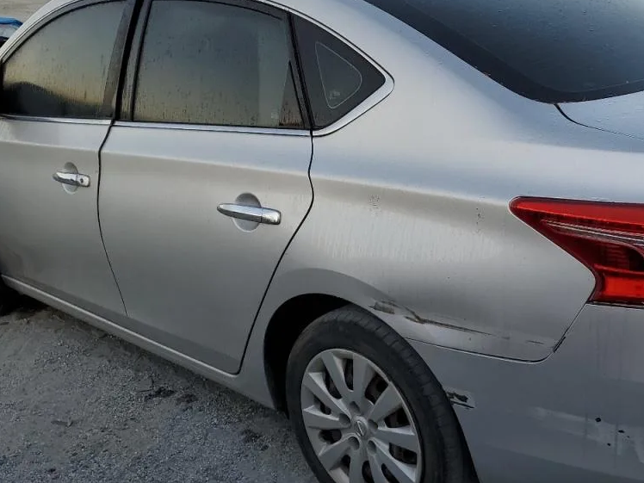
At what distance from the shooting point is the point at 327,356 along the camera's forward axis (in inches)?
93.9

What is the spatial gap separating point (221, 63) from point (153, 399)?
4.86 feet

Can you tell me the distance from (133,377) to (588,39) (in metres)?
2.38

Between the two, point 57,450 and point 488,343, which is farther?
point 57,450

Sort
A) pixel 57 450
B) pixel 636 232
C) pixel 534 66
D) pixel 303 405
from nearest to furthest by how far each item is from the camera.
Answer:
1. pixel 636 232
2. pixel 534 66
3. pixel 303 405
4. pixel 57 450

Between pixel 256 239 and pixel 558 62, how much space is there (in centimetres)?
100

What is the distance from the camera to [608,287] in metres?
1.71

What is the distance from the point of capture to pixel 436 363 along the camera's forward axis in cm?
204

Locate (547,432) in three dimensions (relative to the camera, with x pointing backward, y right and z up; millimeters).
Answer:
(-1886, 522, -444)

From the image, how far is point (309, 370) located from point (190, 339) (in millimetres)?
622

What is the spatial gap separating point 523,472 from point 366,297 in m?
0.59

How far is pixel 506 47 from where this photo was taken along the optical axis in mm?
2223

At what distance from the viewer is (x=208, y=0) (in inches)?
109

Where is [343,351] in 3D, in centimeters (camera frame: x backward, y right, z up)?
(-232, 6, -31)

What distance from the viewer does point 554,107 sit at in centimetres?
197

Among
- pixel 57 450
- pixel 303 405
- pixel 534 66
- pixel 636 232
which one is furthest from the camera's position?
pixel 57 450

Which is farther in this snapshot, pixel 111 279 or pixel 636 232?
pixel 111 279

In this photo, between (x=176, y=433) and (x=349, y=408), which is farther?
(x=176, y=433)

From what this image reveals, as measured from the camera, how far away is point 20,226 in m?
3.70

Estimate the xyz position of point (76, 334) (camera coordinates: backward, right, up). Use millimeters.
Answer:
(-4163, -1180, -448)

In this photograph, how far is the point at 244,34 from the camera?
8.66ft

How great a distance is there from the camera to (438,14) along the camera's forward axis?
7.72 feet

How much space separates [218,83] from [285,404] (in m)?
1.07
